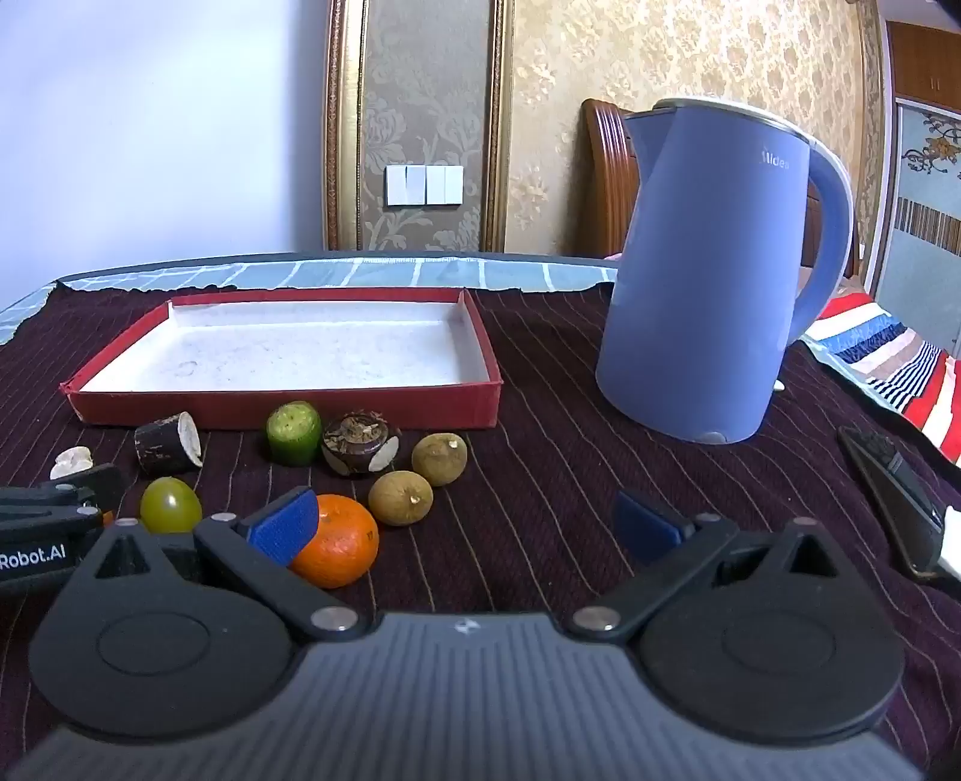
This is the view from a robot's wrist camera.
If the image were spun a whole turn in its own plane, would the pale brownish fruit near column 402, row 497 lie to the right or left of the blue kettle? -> left
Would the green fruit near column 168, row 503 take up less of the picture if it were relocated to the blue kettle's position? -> yes
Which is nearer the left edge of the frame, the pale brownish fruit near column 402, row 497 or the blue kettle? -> the pale brownish fruit
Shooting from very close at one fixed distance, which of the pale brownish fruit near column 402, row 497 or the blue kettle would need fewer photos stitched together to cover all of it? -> the pale brownish fruit
